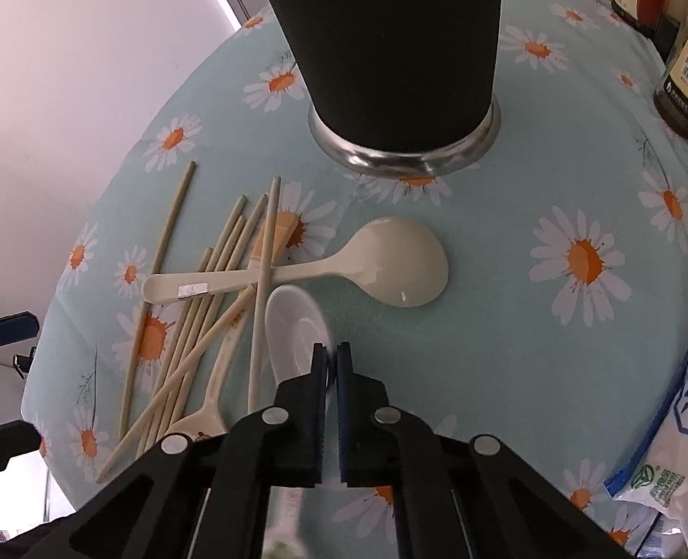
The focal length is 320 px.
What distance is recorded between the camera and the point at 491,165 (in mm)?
152

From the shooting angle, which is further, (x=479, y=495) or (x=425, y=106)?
(x=425, y=106)

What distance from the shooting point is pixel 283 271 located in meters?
0.144

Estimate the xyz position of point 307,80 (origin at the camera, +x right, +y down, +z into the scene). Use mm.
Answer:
(-18, -102, 141)

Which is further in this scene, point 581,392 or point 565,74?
point 565,74

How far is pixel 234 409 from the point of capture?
5.58 inches

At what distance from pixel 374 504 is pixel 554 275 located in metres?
0.132

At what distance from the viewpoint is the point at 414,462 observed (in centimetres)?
6.1

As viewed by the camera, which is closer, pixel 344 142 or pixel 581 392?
pixel 581 392

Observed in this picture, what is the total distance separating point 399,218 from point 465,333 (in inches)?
2.32

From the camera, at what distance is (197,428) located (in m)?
0.138

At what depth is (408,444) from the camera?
0.068 meters

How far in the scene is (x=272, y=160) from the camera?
0.184 m

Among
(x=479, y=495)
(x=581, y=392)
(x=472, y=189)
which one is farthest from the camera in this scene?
(x=472, y=189)

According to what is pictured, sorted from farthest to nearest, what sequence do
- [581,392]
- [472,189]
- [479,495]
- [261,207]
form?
[261,207] → [472,189] → [581,392] → [479,495]

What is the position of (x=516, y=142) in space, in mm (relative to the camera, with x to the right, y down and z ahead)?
(100, -78, 153)

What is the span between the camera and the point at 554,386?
11.4cm

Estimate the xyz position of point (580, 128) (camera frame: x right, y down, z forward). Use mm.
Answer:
(153, -95, 147)

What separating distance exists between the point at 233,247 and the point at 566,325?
0.574ft

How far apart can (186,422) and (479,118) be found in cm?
22.0

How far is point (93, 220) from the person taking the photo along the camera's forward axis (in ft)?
0.711

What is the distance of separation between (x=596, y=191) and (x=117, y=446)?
324mm

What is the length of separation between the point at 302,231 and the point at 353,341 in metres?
0.063
